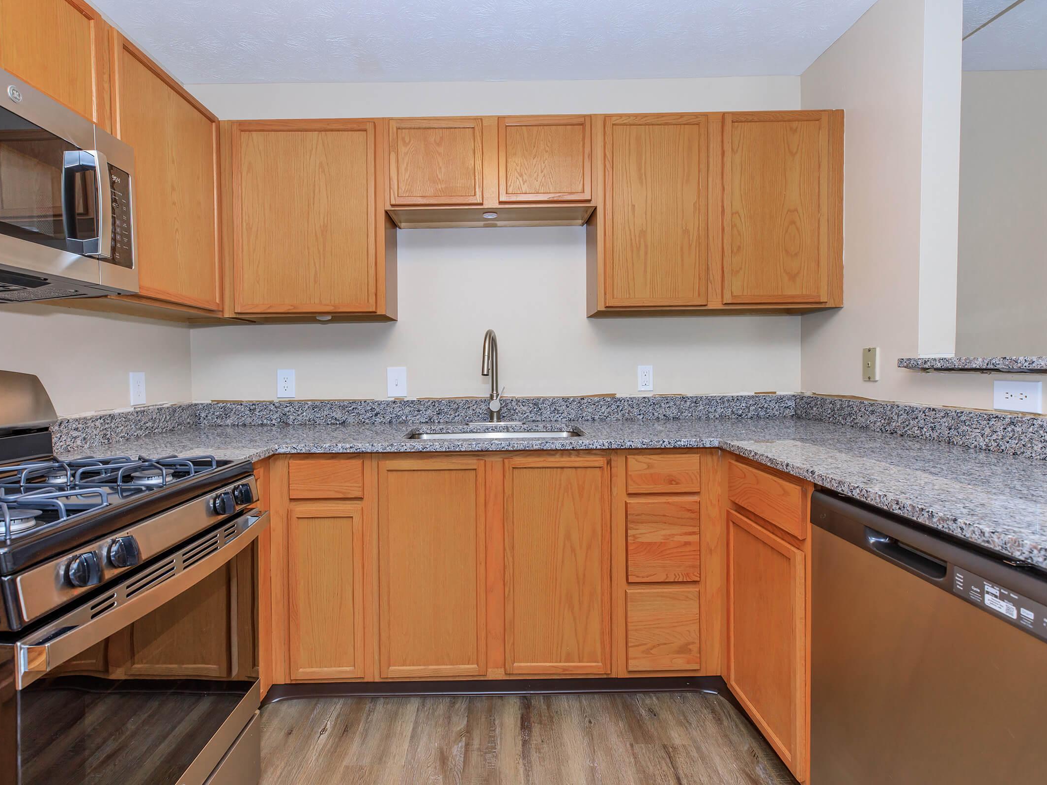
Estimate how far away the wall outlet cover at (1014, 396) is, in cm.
144.6
